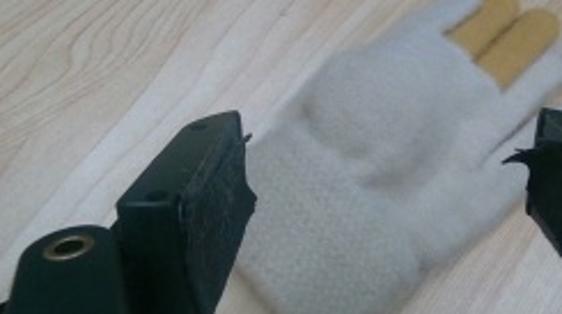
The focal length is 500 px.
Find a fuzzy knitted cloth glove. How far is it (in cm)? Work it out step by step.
Pixel: (384, 184)
Edges: (329, 63), (472, 242)
Span in the image = √((472 - 329)² + (242 - 63)²) = 229 px
True span ≈ 9.0 cm
Distance = focal length · true span / span in the image = 500 · 9.0 / 229 = 19.7 cm
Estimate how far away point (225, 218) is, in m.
0.092
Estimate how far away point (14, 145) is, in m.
0.186
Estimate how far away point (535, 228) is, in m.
0.208
